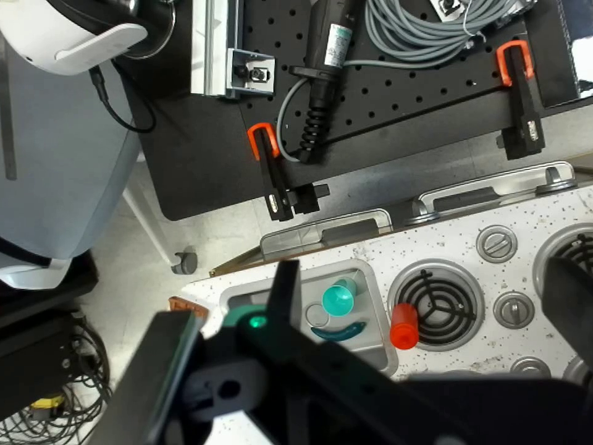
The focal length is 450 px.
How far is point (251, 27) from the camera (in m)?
0.486
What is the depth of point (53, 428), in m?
1.562
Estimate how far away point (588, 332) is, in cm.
12.4
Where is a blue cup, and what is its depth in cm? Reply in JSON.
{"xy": [340, 294], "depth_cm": 64.7}
